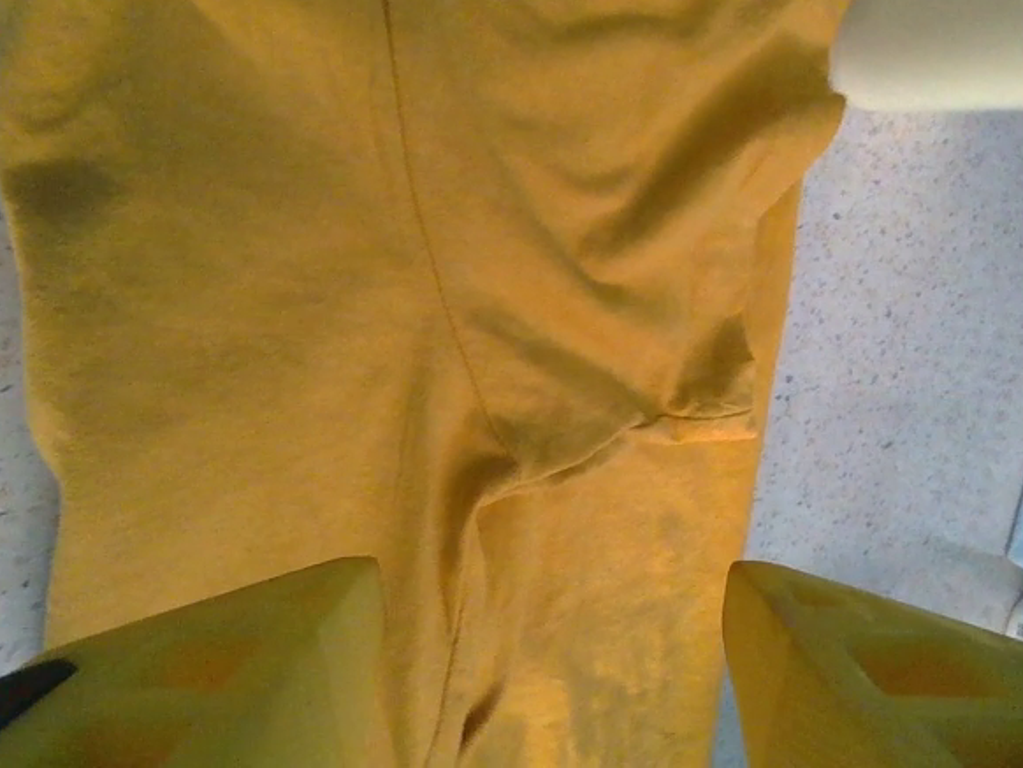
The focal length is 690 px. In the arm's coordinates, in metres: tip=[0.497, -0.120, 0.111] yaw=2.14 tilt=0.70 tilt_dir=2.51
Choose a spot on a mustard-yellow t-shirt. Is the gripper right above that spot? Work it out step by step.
Mustard-yellow t-shirt: at (405, 218)
Spot straight below the gripper: (316, 415)
Gap right in the image ≈ 0.025 m
Gap up in the image ≈ 0.046 m
Image right, in the arm's axes = (cos(yaw), sin(yaw)) = (cos(2.14), sin(2.14)) = (-0.539, 0.842)
Image up, in the arm's axes = (-sin(yaw), cos(yaw)) = (-0.842, -0.539)
Move = gap right · image right + gap up · image up = 0.025 · (-0.539, 0.842) + 0.046 · (-0.842, -0.539) = (-0.052, -0.004) m
Target = tip + move = (0.497, -0.120) + (-0.052, -0.004) = (0.445, -0.124) m
Distance to move = √((-0.052)² + (-0.004)²) = 0.052 m
Lined up (within 0.02 m)? 0.052 ≥ 0.02, so no
